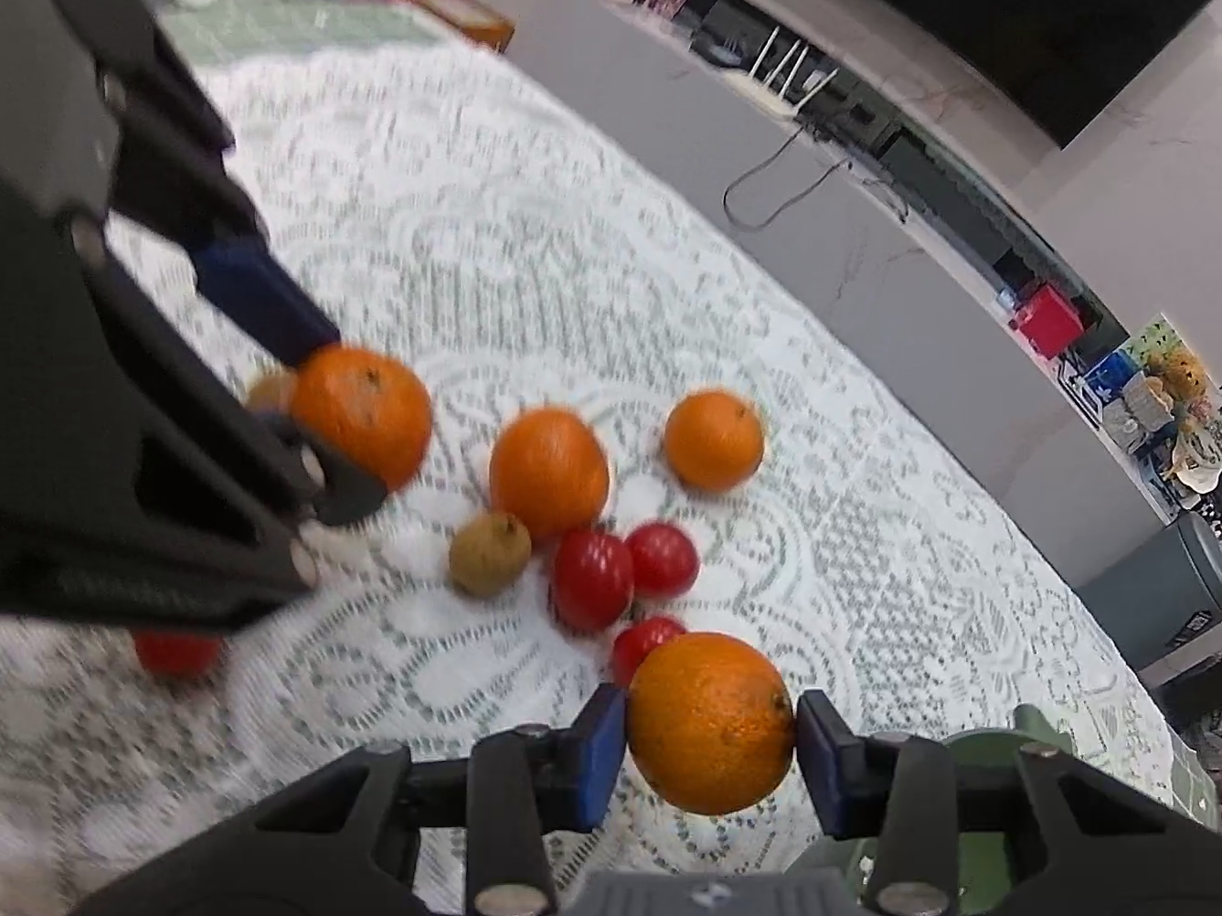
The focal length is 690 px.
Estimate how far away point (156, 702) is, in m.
0.139
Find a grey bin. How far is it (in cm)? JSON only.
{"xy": [1173, 589], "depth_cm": 118.2}
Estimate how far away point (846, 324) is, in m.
1.479
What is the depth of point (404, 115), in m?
0.359
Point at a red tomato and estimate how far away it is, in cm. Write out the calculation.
Pixel: (589, 572)
Edges: (592, 530), (592, 632)
Size in pixels = 632 - 530 = 102 px
Physical size ~ 3.4 cm
Depth = focal length * physical size / size in pixels = 690 * 3.4 / 102 = 23.0 cm
